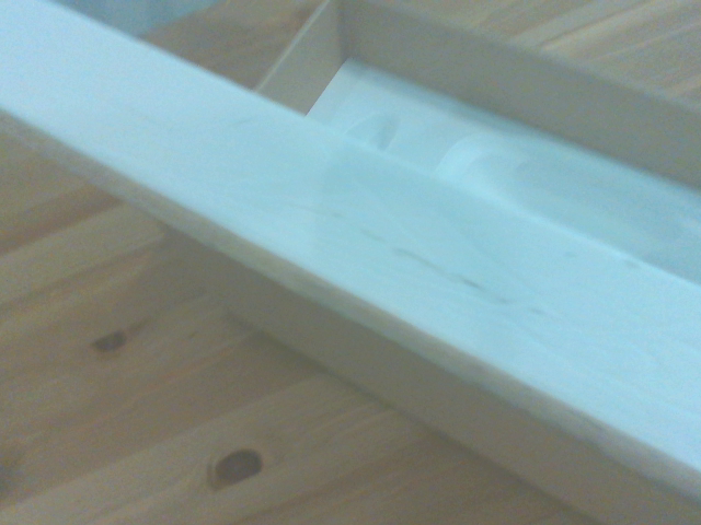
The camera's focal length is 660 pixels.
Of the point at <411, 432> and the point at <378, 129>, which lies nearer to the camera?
The point at <411, 432>.
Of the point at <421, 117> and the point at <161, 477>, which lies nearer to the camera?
The point at <161, 477>.
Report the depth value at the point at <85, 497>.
About 17.6 in.
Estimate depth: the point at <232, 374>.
About 18.3 in.
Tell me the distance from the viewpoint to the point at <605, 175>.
About 19.0 in.
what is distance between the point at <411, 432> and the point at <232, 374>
About 5.1 in.
